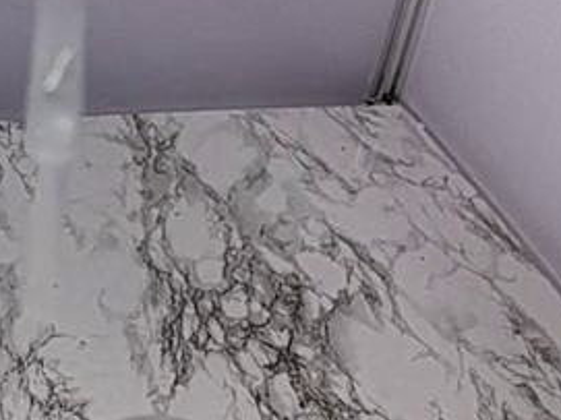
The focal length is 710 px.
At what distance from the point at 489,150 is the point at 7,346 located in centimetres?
58.0

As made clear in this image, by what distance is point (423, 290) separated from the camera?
25.46 inches

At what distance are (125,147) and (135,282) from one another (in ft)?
0.63

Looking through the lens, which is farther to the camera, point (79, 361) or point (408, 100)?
point (408, 100)

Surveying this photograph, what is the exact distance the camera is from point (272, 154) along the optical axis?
30.11 inches

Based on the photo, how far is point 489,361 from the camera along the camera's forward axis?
59.5cm

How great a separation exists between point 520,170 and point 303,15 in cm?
31.9

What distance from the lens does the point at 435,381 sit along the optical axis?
1.851 ft

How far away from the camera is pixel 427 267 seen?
673mm

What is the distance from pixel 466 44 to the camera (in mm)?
835

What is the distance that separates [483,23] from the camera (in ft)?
2.65

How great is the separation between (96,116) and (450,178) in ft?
1.32

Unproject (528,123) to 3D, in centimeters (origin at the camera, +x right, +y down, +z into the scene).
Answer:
(27.6, -9.3, 75.6)

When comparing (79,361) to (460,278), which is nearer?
(79,361)

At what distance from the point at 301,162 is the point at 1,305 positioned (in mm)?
366

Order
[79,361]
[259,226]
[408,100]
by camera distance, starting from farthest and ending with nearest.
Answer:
[408,100] > [259,226] > [79,361]

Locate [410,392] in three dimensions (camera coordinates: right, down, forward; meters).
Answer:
(0.106, 0.142, 0.550)

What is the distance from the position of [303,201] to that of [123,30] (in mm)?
282

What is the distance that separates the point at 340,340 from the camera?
57.7 centimetres

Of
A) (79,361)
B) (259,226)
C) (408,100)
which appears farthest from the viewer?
(408,100)

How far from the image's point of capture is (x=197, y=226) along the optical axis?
2.116 ft

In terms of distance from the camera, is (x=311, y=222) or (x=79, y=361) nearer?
(x=79, y=361)

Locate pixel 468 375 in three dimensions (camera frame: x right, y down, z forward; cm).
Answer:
(16.0, 13.6, 57.6)
